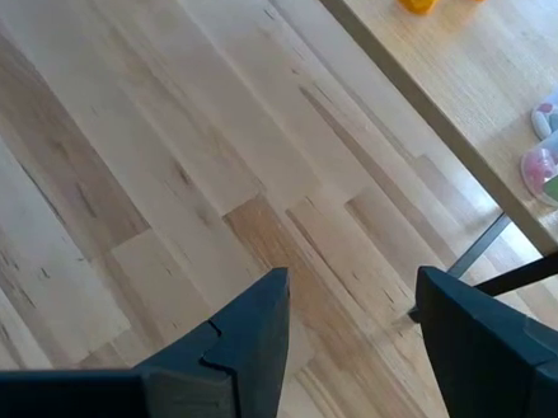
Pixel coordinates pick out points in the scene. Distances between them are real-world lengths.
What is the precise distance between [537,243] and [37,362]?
27.6cm

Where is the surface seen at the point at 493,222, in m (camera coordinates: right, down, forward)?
(0.211, 0.014, 0.383)

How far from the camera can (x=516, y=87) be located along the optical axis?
0.232 m

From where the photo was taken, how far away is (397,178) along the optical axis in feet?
1.223

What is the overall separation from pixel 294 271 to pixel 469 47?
0.189 m

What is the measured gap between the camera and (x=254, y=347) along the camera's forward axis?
2.67 inches

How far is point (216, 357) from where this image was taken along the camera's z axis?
0.203 feet

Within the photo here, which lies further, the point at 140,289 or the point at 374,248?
the point at 374,248

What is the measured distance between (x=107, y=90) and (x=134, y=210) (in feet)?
0.334

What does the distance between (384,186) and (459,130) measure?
0.165 metres

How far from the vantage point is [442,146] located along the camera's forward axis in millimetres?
409

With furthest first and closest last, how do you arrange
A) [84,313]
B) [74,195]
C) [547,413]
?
[74,195], [84,313], [547,413]

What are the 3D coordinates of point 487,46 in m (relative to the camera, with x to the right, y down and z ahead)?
(0.129, -0.101, 0.242)

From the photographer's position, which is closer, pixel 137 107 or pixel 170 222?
pixel 170 222

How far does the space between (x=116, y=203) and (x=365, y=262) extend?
0.189 meters

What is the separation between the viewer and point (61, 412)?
0.037 metres

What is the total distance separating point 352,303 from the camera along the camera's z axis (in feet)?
1.012

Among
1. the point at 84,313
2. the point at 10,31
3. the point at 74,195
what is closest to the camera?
the point at 84,313

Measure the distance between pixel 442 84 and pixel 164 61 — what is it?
23.7 cm

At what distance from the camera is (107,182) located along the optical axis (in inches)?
11.67

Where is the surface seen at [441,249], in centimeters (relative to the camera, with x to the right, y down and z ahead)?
(14.5, 3.6, 35.3)

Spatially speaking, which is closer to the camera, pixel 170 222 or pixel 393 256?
pixel 170 222

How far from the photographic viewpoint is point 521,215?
193 mm
